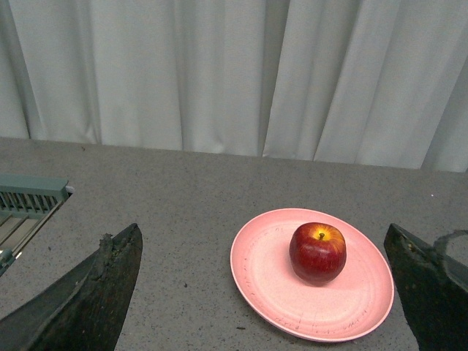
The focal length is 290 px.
### If this photo were flipped vertically, which side would the apple be on, left or right?
Right.

### Cropping away the half of the image without the apple, which half would be kept, left or right?
Right.

